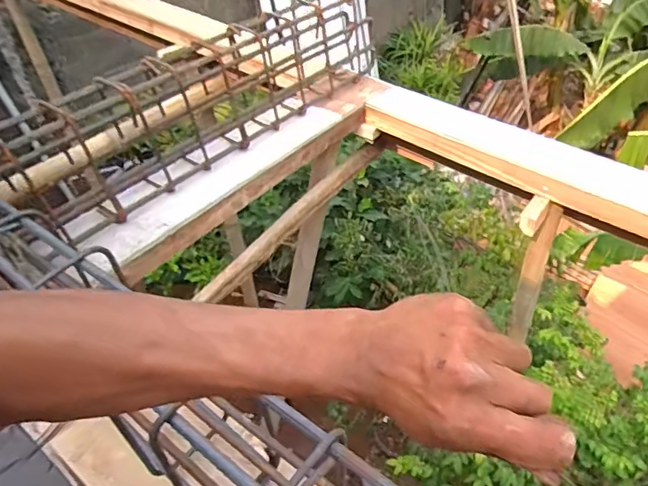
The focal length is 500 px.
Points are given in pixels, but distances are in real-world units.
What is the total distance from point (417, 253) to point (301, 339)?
238.0 centimetres

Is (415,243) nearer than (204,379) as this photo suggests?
No

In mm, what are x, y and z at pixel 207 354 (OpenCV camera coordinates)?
(-65, 63, 289)

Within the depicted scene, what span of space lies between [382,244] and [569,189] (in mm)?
1695

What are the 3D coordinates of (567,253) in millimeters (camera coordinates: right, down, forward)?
(1075, 47, 2117)

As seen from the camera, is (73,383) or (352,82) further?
(352,82)

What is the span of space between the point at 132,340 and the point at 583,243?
7.159 ft

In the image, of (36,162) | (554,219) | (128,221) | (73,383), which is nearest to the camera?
(73,383)

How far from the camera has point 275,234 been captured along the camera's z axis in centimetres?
130.8

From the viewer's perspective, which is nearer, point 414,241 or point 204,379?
point 204,379

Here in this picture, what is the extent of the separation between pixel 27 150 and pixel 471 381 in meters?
0.89

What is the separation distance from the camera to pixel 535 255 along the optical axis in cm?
133.5

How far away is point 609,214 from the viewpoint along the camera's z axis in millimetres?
1139

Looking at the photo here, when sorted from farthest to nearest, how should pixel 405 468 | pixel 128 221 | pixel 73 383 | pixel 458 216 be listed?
pixel 458 216, pixel 405 468, pixel 128 221, pixel 73 383

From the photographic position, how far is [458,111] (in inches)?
62.38

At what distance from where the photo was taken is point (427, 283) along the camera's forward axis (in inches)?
95.13

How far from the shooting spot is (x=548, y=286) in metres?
2.48

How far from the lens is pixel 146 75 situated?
1.04m

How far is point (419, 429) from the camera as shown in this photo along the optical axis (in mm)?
260

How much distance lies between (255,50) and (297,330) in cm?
102.9

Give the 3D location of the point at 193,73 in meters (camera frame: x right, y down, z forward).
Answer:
(-0.271, -0.356, 1.083)

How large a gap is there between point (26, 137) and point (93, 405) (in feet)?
2.34

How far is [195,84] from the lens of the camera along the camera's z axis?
3.599 feet
